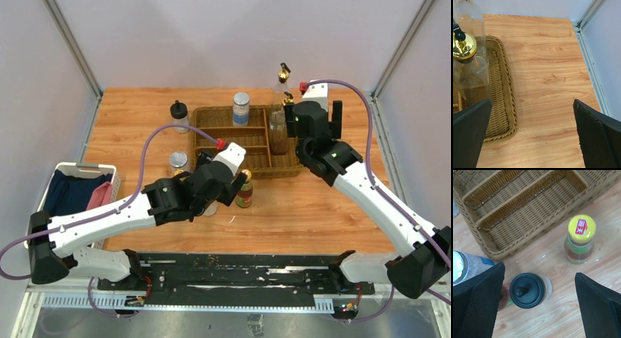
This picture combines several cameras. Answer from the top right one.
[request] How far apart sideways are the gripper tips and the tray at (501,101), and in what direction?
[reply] left: 9.5 centimetres
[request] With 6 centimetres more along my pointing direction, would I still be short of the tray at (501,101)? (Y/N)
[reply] Y
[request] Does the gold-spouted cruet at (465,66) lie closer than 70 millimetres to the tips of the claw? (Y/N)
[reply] N
